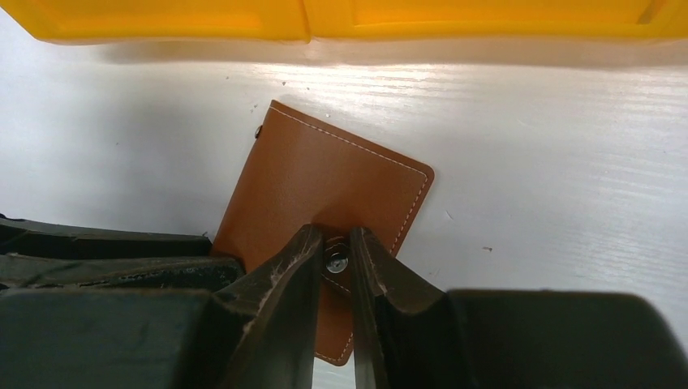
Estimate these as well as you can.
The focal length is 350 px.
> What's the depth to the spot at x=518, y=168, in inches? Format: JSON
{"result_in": 6}
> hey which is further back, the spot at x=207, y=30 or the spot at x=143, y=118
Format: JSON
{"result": "spot at x=143, y=118"}
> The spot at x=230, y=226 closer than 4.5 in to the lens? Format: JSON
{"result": false}
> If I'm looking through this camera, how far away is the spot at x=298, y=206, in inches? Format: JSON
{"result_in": 6}
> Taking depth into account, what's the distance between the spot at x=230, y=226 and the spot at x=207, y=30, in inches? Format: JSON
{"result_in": 3}
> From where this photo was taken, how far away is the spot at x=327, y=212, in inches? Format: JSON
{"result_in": 6}
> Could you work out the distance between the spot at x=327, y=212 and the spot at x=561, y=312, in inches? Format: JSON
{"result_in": 5}
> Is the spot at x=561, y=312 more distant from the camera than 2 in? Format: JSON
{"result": false}
